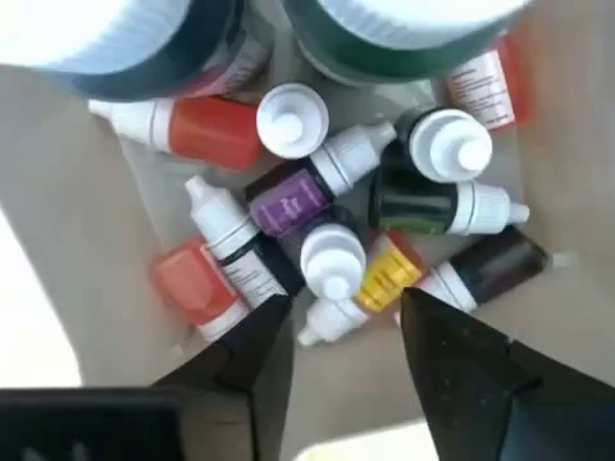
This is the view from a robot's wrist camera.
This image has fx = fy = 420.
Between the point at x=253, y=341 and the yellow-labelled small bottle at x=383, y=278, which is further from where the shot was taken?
yellow-labelled small bottle at x=383, y=278

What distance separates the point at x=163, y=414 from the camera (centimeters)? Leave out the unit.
3.5

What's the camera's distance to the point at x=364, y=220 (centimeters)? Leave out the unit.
13.6

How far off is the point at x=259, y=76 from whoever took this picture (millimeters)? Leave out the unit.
123

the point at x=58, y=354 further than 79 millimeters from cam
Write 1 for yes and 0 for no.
1

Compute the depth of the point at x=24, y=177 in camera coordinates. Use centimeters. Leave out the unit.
10.2

